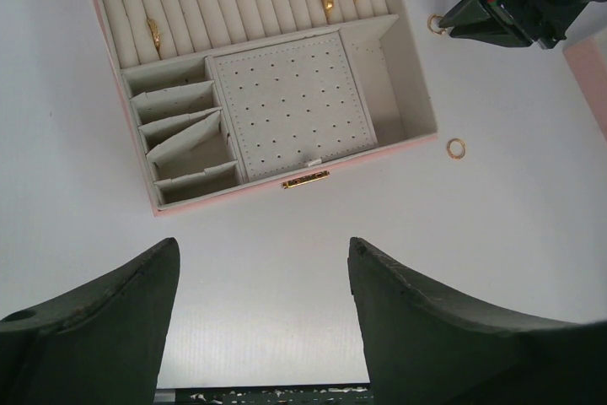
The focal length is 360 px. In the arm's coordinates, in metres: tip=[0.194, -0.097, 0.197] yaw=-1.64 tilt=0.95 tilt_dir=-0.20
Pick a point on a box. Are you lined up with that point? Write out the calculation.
Box: at (255, 113)
Where the gripper would land if lowered vertically: (227, 233)
Offset right in the image ~ 0.015 m
Offset up in the image ~ 0.090 m
Image right, in the arm's axes = (cos(yaw), sin(yaw)) = (cos(-1.64), sin(-1.64)) = (-0.069, -0.998)
Image up, in the arm's axes = (-sin(yaw), cos(yaw)) = (0.998, -0.069)
Move = offset right * image right + offset up * image up = 0.015 * (-0.069, -0.998) + 0.090 * (0.998, -0.069) = (0.089, -0.021) m
Goal = tip + move = (0.194, -0.097) + (0.089, -0.021) = (0.283, -0.118) m
Distance to move = sqrt(0.089**2 + (-0.021)**2) = 0.091 m
Lined up (within 0.02 m)? 0.091 >= 0.02, so no
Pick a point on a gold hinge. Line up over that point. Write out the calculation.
Gold hinge: at (323, 175)
Where the gripper would land if lowered vertically: (227, 233)
Offset right in the image ~ 0.068 m
Offset up in the image ~ 0.047 m
Image right, in the arm's axes = (cos(yaw), sin(yaw)) = (cos(-1.64), sin(-1.64)) = (-0.069, -0.998)
Image up, in the arm's axes = (-sin(yaw), cos(yaw)) = (0.998, -0.069)
Move = offset right * image right + offset up * image up = 0.068 * (-0.069, -0.998) + 0.047 * (0.998, -0.069) = (0.042, -0.071) m
Goal = tip + move = (0.194, -0.097) + (0.042, -0.071) = (0.236, -0.168) m
Distance to move = sqrt(0.042**2 + (-0.071)**2) = 0.082 m
Lined up before moving (within 0.02 m)? 0.082 >= 0.02, so no
